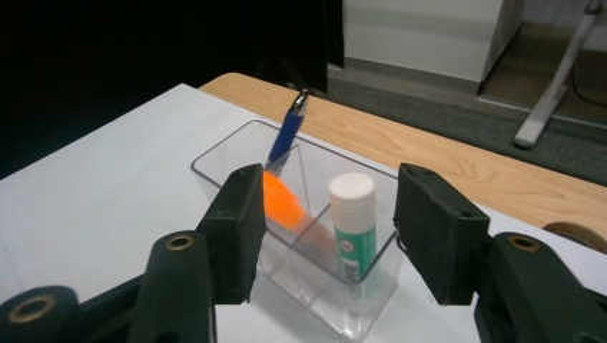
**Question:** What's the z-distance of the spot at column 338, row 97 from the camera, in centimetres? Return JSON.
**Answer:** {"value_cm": 165.9}

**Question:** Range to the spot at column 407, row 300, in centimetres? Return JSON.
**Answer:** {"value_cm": 21.8}

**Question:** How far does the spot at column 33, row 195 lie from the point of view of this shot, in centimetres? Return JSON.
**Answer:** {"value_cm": 35.8}

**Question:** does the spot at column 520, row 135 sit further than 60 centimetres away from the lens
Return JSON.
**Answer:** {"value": true}

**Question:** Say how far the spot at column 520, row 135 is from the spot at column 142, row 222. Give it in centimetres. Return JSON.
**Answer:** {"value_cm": 134.7}

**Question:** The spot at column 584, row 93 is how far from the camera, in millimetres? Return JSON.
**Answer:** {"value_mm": 1372}

